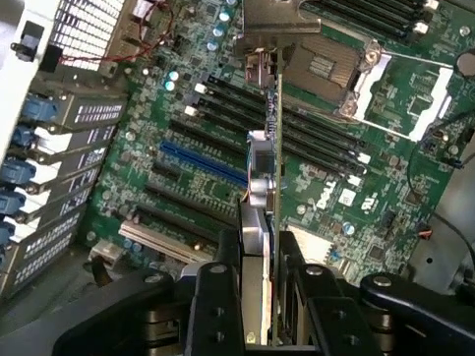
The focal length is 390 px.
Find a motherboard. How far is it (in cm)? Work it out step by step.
Location: (172, 184)
Opposite edges: (122, 63), (440, 197)
Size in pixels = √((440 − 122)² + (197 − 63)²) = 345 px
Actual size ≈ 29.7 cm
Distance = focal length × actual size / size in pixels = 390 × 29.7 / 345 = 33.6 cm
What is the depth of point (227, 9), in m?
0.329
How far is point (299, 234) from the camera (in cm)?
33.7
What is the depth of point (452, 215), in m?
0.348
